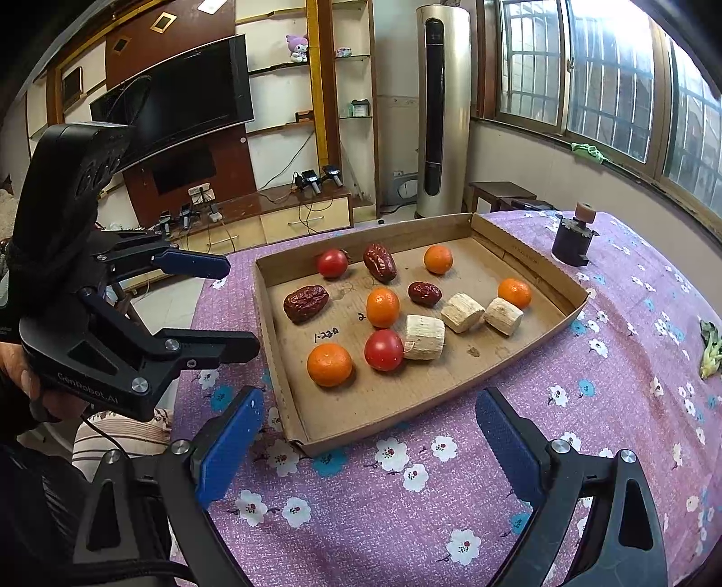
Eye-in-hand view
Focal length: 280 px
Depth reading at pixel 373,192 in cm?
204.4
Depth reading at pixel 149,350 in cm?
8.9
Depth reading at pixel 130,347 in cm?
8.6
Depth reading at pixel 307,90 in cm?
145.9
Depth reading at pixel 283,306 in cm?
27.5
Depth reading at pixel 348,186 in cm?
200.0
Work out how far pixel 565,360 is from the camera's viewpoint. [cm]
21.5
